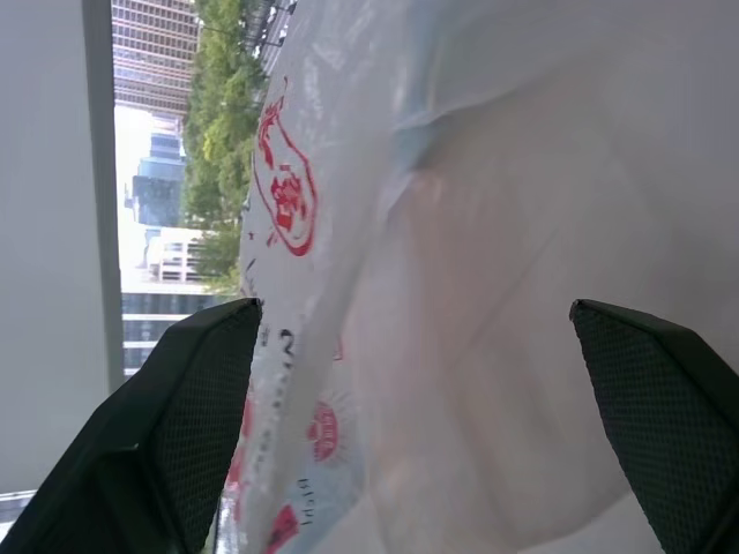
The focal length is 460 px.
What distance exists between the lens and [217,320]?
0.081 metres

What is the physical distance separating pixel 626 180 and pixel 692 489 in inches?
4.30

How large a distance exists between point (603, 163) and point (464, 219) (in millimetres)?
88

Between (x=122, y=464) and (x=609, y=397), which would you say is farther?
(x=609, y=397)

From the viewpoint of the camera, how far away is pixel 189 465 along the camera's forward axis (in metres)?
0.067

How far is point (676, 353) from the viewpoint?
0.237 ft

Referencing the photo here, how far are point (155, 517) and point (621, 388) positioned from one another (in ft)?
0.263

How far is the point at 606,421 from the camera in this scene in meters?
0.092

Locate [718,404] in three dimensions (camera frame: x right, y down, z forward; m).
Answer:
(0.048, 0.017, 0.063)

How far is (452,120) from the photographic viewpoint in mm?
238

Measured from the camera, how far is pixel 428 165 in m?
0.258

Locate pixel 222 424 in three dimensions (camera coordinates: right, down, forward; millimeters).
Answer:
(-26, 24, 79)

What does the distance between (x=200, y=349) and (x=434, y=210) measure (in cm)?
20.6

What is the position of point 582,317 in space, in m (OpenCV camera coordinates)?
(0.047, 0.008, 0.103)

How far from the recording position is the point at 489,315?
0.217m

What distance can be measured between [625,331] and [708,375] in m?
0.018

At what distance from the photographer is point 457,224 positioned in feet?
0.803

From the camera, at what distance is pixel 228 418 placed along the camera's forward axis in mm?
82

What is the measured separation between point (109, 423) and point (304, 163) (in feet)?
0.369

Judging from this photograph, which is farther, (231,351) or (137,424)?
(231,351)
